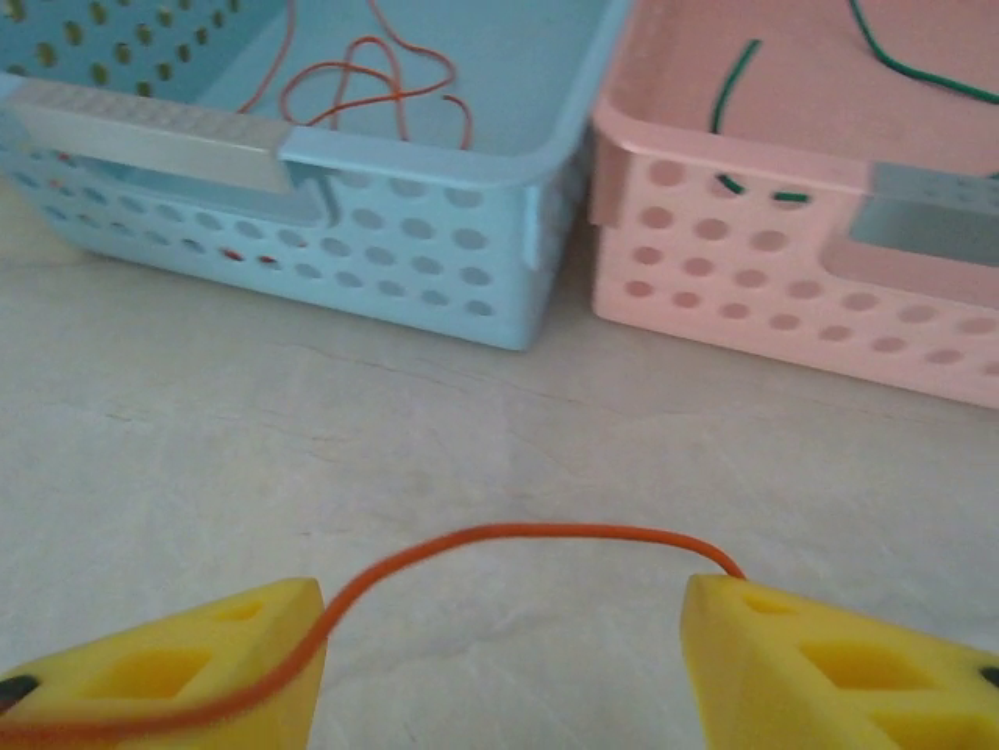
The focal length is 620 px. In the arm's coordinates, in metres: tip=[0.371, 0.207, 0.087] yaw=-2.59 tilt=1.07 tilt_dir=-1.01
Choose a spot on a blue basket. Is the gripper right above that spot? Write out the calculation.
Blue basket: at (406, 250)
Spot straight below the gripper: (507, 685)
Gap right in the picture: about -0.026 m
Gap up in the picture: about 0.103 m
Picture right, in the arm's axes = (cos(yaw), sin(yaw)) = (cos(-2.59), sin(-2.59)) = (-0.852, -0.524)
Picture up, in the arm's axes = (-sin(yaw), cos(yaw)) = (0.524, -0.852)
Move = gap right * picture right + gap up * picture up = -0.026 * (-0.852, -0.524) + 0.103 * (0.524, -0.852) = (0.076, -0.074) m
Goal = tip + move = (0.371, 0.207) + (0.076, -0.074) = (0.447, 0.133) m
Distance to move = sqrt(0.076^2 + (-0.074)^2) = 0.106 m
Lined up (within 0.02 m)? 0.106 >= 0.02, so no
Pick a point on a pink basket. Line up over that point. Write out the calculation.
Pink basket: at (750, 282)
Spot straight below the gripper: (507, 685)
Gap right in the picture: about 0.070 m
Gap up in the picture: about 0.095 m
Picture right, in the arm's axes = (cos(yaw), sin(yaw)) = (cos(-2.59), sin(-2.59)) = (-0.852, -0.524)
Picture up, in the arm's axes = (-sin(yaw), cos(yaw)) = (0.524, -0.852)
Move = gap right * picture right + gap up * picture up = 0.070 * (-0.852, -0.524) + 0.095 * (0.524, -0.852) = (-0.010, -0.118) m
Goal = tip + move = (0.371, 0.207) + (-0.010, -0.118) = (0.361, 0.089) m
Distance to move = sqrt((-0.010)^2 + (-0.118)^2) = 0.118 m
Already lined up (within 0.02 m)? 0.118 >= 0.02, so no
